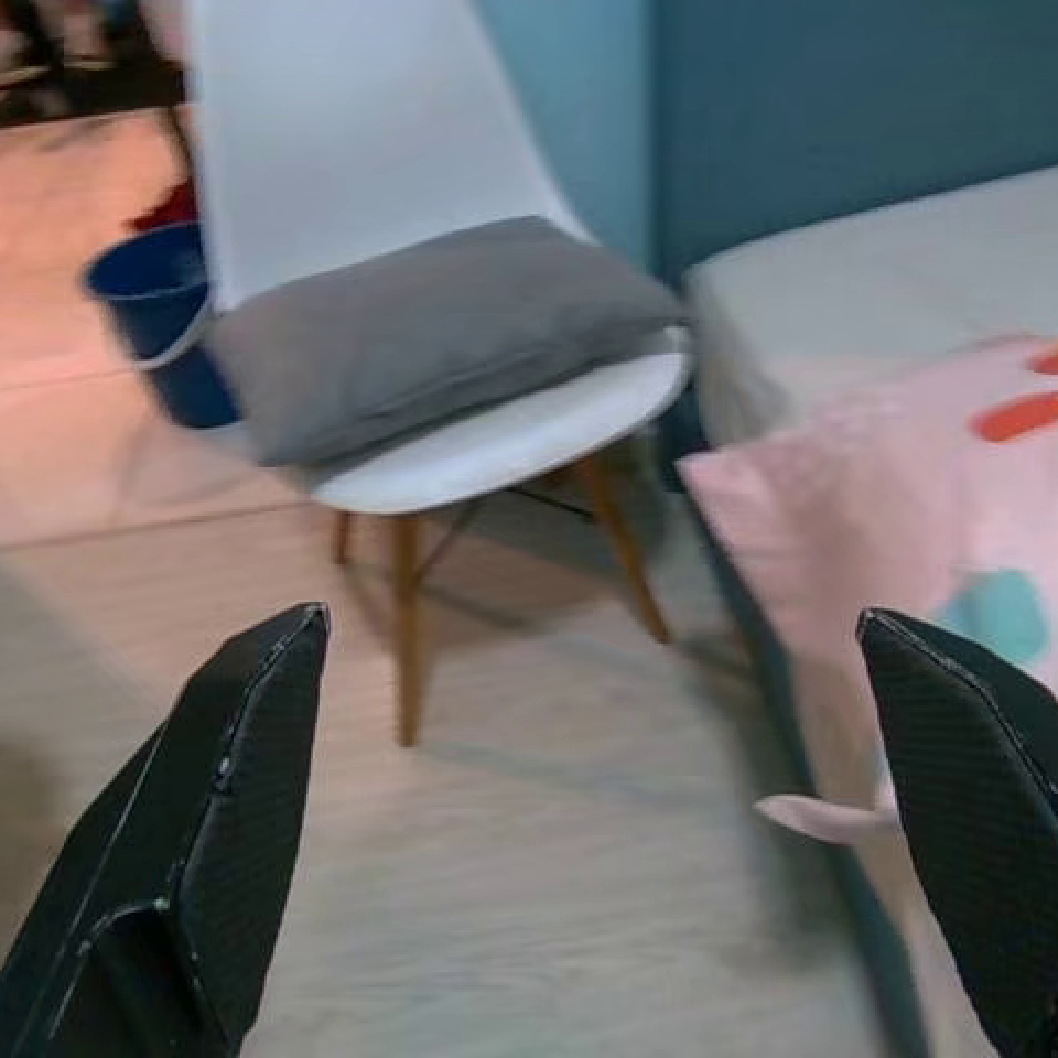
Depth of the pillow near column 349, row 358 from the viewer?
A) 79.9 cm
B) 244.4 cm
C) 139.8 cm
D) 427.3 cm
A

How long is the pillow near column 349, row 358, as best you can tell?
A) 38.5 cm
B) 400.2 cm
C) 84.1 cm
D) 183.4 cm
A

